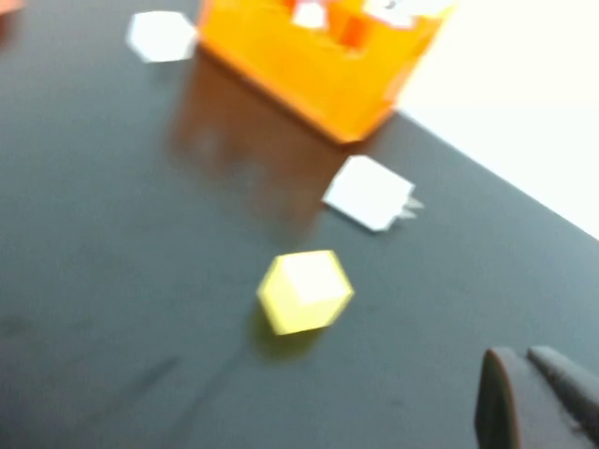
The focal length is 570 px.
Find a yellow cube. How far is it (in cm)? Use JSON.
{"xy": [304, 290], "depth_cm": 33.5}
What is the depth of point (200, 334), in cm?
33.0
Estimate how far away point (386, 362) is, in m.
0.369
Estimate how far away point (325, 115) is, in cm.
52.5
